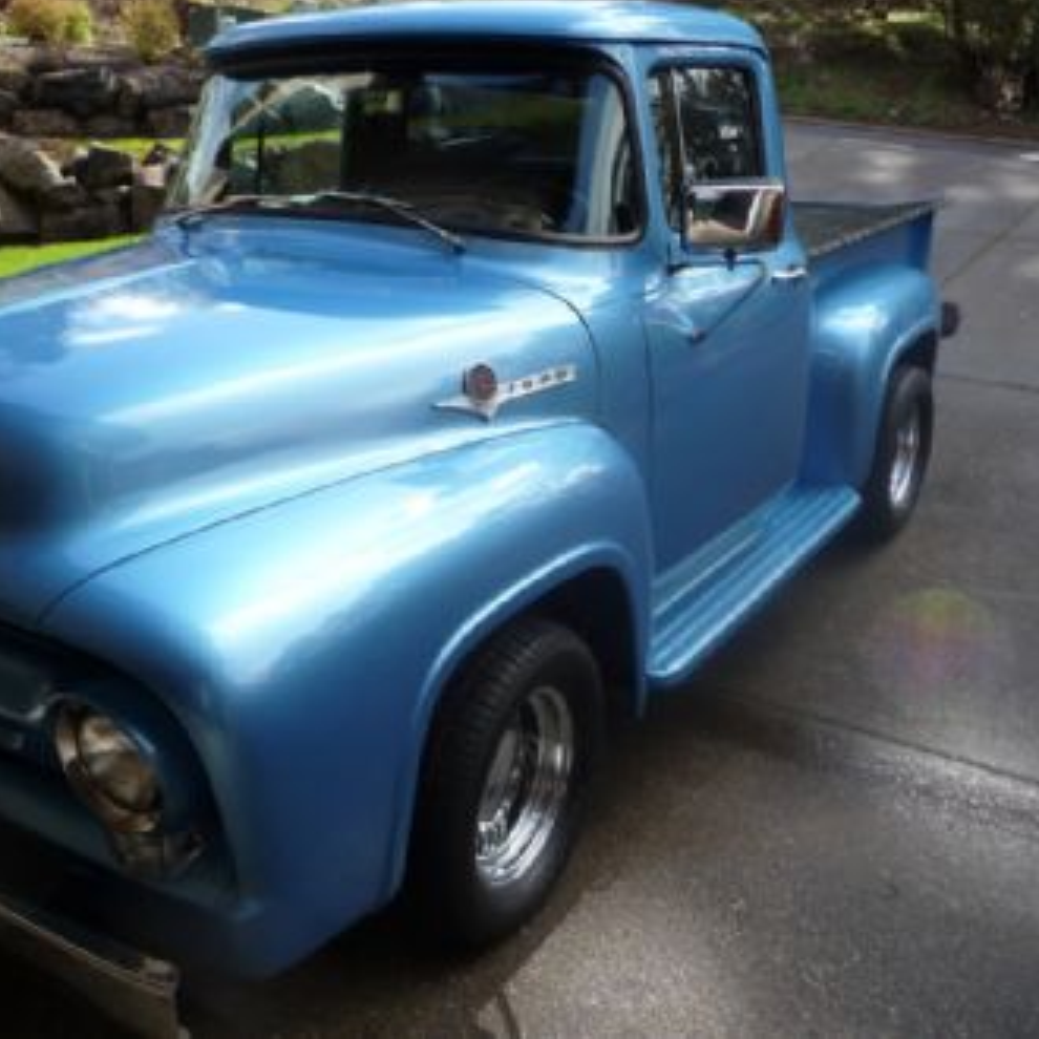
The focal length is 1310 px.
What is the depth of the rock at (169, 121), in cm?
1093.8
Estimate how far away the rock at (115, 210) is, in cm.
921.1
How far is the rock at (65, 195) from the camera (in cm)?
898.4
